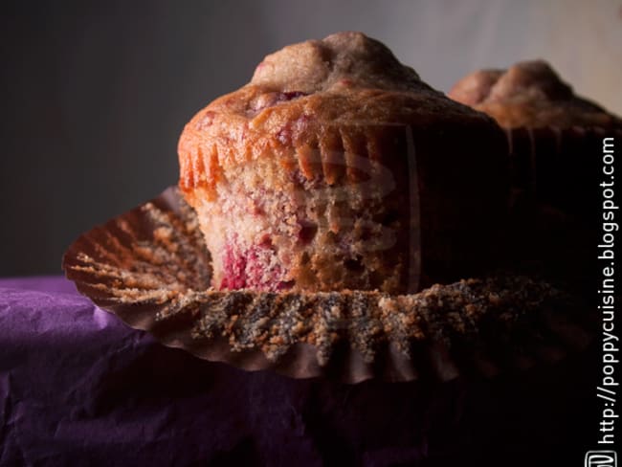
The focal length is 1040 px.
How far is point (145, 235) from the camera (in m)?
0.292
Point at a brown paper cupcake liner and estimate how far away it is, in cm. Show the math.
Pixel: (316, 325)
Edges: (67, 272), (580, 348)
Apparent size = √((580 − 67)² + (348 − 272)²) = 519 px
Real size ≈ 10.6 cm
Distance from the camera = focal length × real size ÷ apparent size = 1040 × 10.6 ÷ 519 = 21.2 cm
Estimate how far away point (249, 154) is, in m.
0.230
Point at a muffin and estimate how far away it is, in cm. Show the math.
Pixel: (342, 176)
Edges: (181, 162), (505, 188)
Apparent size = √((505 − 181)² + (188 − 162)²) = 325 px
Real size ≈ 7.2 cm
Distance from the camera = focal length × real size ÷ apparent size = 1040 × 7.2 ÷ 325 = 23.0 cm
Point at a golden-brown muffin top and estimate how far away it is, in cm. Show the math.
Pixel: (313, 104)
Edges: (181, 139), (491, 119)
Apparent size = √((491 − 181)² + (139 − 119)²) = 311 px
Real size ≈ 7.1 cm
Distance from the camera = focal length × real size ÷ apparent size = 1040 × 7.1 ÷ 311 = 23.7 cm
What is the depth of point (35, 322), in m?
0.220
